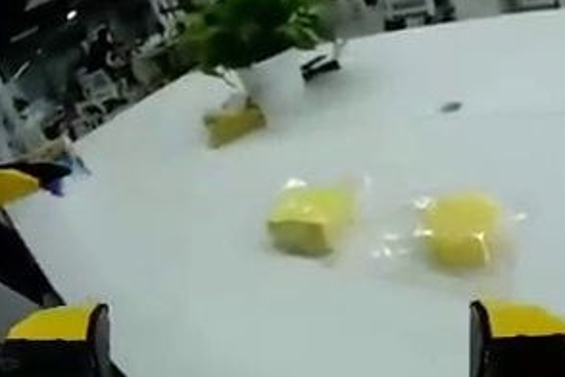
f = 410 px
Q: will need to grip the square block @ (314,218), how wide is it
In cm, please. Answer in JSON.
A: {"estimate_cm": 9.8}
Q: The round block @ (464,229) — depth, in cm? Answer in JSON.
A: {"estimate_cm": 33.3}
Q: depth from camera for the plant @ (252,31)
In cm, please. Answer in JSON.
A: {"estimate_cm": 85.5}
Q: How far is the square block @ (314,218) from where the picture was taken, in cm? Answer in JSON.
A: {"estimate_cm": 43.9}
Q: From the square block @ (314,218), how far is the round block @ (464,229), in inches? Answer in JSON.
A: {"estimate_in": 6.6}
